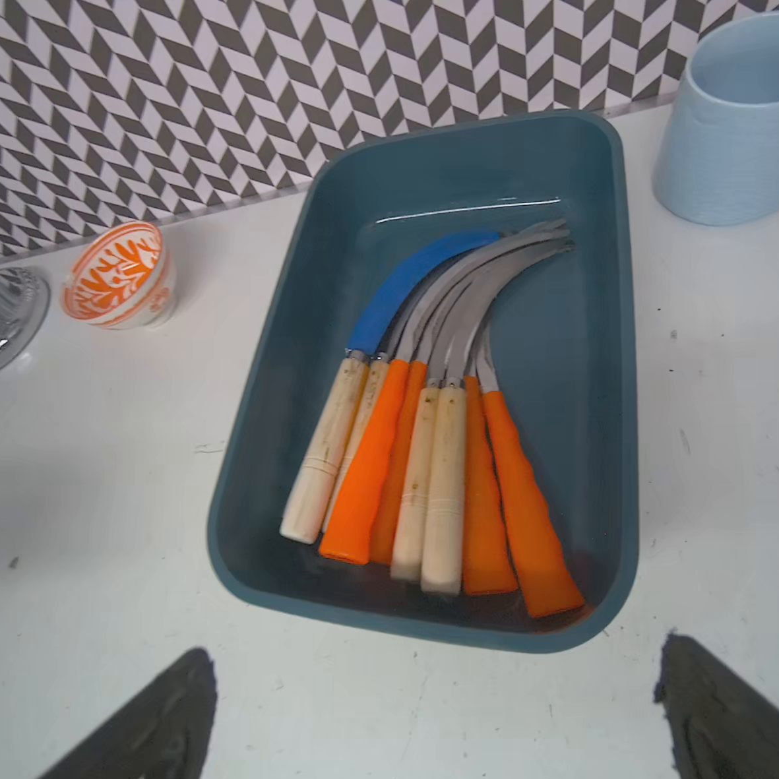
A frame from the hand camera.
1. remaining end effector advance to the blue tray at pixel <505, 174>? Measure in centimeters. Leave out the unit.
35.5
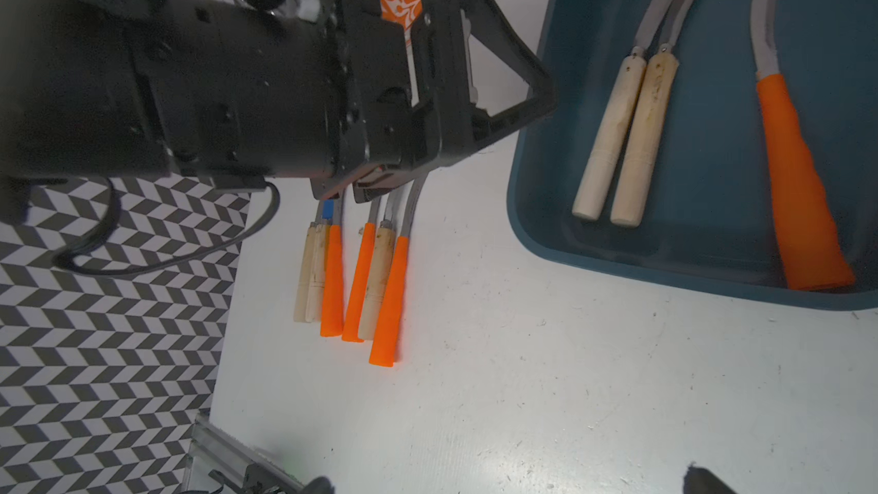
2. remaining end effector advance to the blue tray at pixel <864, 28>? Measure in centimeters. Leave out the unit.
20.9
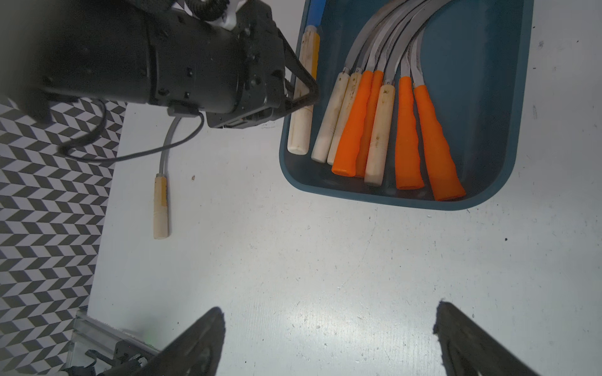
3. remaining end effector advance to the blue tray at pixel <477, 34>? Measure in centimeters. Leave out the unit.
25.1
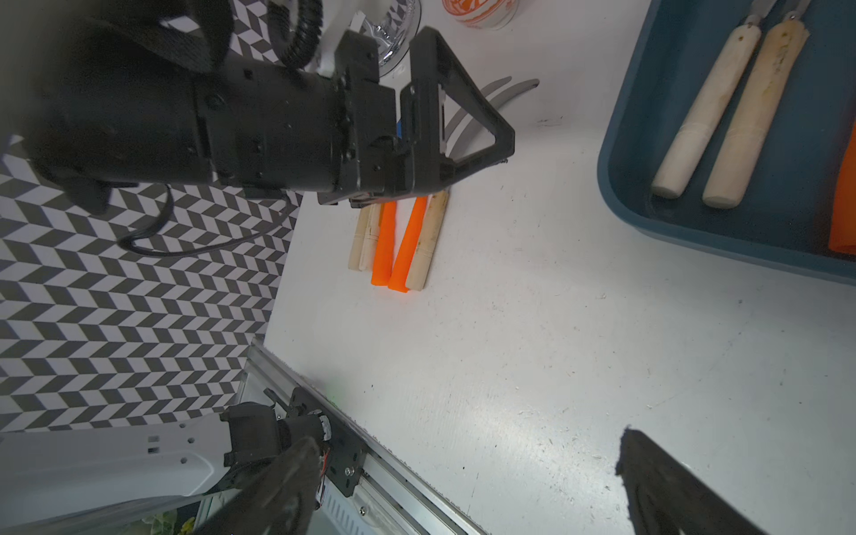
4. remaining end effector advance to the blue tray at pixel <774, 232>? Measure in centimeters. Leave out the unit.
14.8
